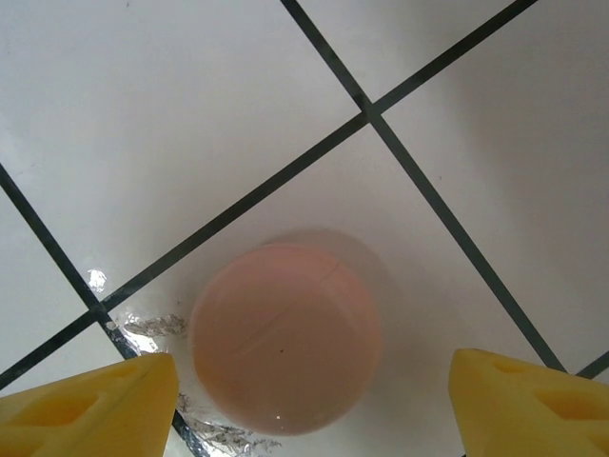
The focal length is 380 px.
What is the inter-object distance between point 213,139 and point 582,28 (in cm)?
11.4

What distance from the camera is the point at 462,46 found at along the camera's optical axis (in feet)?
0.36

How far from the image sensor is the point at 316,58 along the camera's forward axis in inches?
4.38

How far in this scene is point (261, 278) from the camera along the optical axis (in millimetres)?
94

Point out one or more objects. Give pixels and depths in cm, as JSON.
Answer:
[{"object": "white-tiled tabletop", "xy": [190, 115], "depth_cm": 11.1}]

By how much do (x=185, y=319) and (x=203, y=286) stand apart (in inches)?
0.44

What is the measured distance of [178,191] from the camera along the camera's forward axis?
0.365ft

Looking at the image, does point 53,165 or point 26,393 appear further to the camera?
point 53,165

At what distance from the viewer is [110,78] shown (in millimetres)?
112

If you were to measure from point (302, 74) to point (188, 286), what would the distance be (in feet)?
0.23

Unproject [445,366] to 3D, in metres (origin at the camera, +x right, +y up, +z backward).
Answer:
(0.042, -0.039, -0.110)

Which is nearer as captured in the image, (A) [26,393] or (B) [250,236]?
(A) [26,393]

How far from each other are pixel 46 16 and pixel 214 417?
0.427 ft

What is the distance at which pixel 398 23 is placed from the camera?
0.364ft

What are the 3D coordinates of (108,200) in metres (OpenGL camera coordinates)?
(-0.059, 0.010, -0.111)

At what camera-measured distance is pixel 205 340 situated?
3.81 inches

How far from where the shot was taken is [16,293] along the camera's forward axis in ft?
0.37

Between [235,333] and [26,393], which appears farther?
[235,333]
